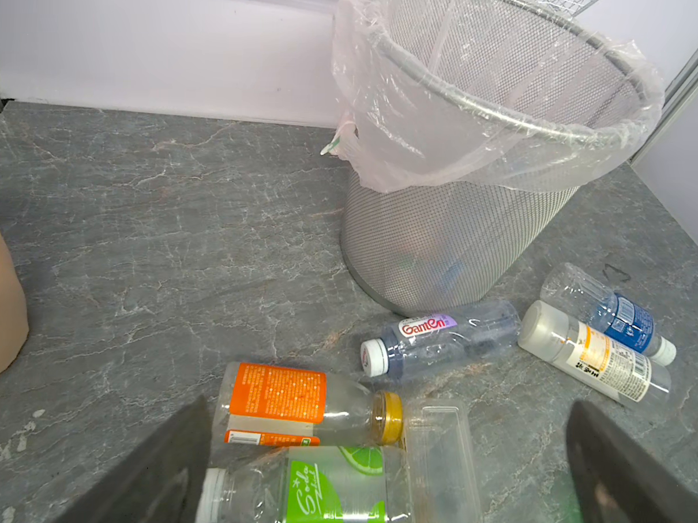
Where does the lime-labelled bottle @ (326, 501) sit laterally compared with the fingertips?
3.6 centimetres to the left
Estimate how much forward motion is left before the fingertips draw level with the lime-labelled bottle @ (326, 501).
10.3 centimetres
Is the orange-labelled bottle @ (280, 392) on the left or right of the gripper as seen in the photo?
Left
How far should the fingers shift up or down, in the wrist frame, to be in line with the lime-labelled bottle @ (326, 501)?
21.9 centimetres down
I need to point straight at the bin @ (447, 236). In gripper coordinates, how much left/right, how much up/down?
6.7 centimetres to the right and 9.5 centimetres down
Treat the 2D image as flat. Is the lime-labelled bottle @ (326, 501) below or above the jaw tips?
Below
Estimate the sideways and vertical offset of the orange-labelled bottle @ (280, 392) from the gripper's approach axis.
7.8 centimetres to the left and 18.4 centimetres down
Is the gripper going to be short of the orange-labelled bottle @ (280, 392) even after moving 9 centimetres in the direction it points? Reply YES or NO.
YES
